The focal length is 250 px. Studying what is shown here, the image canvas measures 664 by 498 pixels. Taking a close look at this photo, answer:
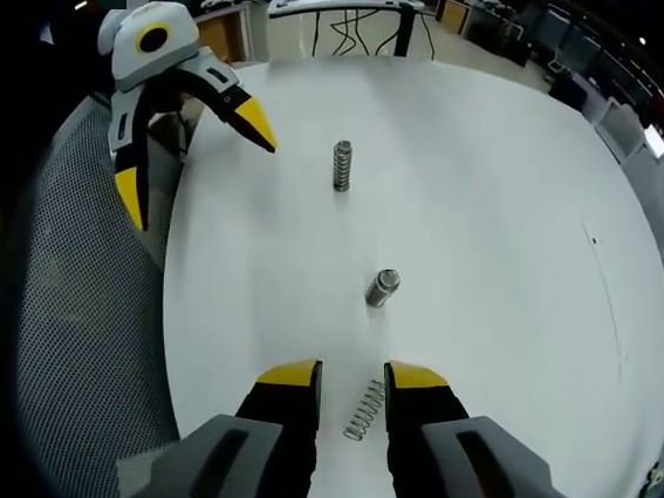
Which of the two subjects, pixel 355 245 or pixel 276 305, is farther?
pixel 355 245

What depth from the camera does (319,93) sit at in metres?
0.33

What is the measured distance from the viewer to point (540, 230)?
23.3 centimetres

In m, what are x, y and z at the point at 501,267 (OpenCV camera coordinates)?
(0.174, 0.018, 0.212)

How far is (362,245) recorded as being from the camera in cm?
22.2

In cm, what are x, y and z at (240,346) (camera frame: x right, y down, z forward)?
(-7.6, 7.9, 18.4)

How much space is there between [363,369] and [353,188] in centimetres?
17.3

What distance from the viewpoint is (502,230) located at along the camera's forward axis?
231 mm

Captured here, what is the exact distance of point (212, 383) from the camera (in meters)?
0.17

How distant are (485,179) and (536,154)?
0.18m

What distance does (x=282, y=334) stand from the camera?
0.19 m

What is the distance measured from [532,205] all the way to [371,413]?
315 millimetres

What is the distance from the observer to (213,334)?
18.7 cm

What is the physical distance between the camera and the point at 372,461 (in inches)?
5.61

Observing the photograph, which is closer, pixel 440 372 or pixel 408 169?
pixel 440 372

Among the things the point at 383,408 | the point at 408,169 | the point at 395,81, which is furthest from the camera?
the point at 395,81

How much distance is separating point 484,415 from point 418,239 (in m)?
0.18
